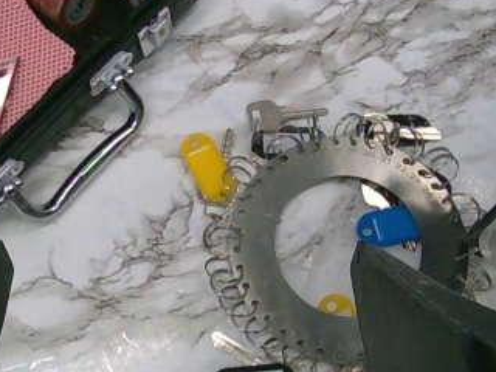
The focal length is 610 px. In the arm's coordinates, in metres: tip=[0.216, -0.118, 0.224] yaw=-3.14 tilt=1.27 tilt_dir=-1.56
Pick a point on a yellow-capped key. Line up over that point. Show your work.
Yellow-capped key: at (210, 169)
Spot straight below the gripper: (203, 359)
Offset right in the picture ~ 0.004 m
Offset up in the picture ~ 0.114 m
Picture right, in the arm's axes = (cos(yaw), sin(yaw)) = (cos(-3.14), sin(-3.14)) = (-1.000, -0.002)
Picture up, in the arm's axes = (-sin(yaw), cos(yaw)) = (0.002, -1.000)
Move = offset right * picture right + offset up * picture up = 0.004 * (-1.000, -0.002) + 0.114 * (0.002, -1.000) = (-0.004, -0.114) m
New position = tip + move = (0.216, -0.118) + (-0.004, -0.114) = (0.212, -0.232) m
Distance to move = sqrt((-0.004)**2 + (-0.114)**2) = 0.114 m
Already lined up (within 0.02 m)? 0.114 >= 0.02, so no
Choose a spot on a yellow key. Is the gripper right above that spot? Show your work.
Yellow key: at (334, 304)
Spot straight below the gripper: (203, 359)
Offset right in the picture ~ 0.076 m
Offset up in the picture ~ 0.031 m
Picture right, in the arm's axes = (cos(yaw), sin(yaw)) = (cos(-3.14), sin(-3.14)) = (-1.000, -0.002)
Picture up, in the arm's axes = (-sin(yaw), cos(yaw)) = (0.002, -1.000)
Move = offset right * picture right + offset up * picture up = 0.076 * (-1.000, -0.002) + 0.031 * (0.002, -1.000) = (-0.076, -0.031) m
New position = tip + move = (0.216, -0.118) + (-0.076, -0.031) = (0.140, -0.149) m
Distance to move = sqrt((-0.076)**2 + (-0.031)**2) = 0.082 m
Lined up (within 0.02 m)? 0.082 >= 0.02, so no
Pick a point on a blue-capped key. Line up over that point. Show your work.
Blue-capped key: at (389, 227)
Spot straight below the gripper: (203, 359)
Offset right in the picture ~ 0.112 m
Offset up in the picture ~ 0.076 m
Picture right, in the arm's axes = (cos(yaw), sin(yaw)) = (cos(-3.14), sin(-3.14)) = (-1.000, -0.002)
Picture up, in the arm's axes = (-sin(yaw), cos(yaw)) = (0.002, -1.000)
Move = offset right * picture right + offset up * picture up = 0.112 * (-1.000, -0.002) + 0.076 * (0.002, -1.000) = (-0.112, -0.076) m
New position = tip + move = (0.216, -0.118) + (-0.112, -0.076) = (0.104, -0.194) m
Distance to move = sqrt((-0.112)**2 + (-0.076)**2) = 0.135 m
Already lined up (within 0.02 m)? 0.135 >= 0.02, so no
